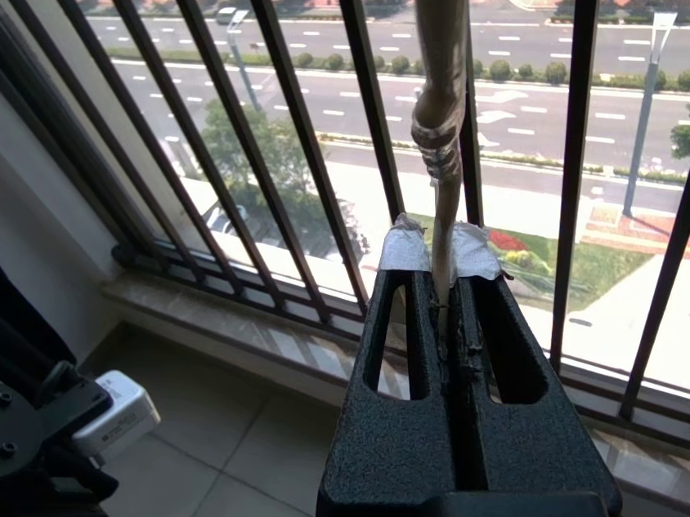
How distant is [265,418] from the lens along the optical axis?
1.49 m

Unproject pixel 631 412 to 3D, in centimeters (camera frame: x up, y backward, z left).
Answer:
(-26.8, -86.9, -49.7)

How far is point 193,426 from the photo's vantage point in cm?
154.6

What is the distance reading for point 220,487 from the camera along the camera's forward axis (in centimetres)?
140.6

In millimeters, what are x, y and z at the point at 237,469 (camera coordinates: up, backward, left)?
(-559, -1425, 282)

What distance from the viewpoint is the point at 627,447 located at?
88.6 centimetres

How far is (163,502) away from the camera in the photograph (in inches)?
56.10

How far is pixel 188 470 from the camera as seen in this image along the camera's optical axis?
4.822 feet

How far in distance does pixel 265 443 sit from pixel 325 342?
414mm

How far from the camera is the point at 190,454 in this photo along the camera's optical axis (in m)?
1.50

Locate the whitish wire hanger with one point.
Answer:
(440, 109)

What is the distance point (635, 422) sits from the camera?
2.813 ft
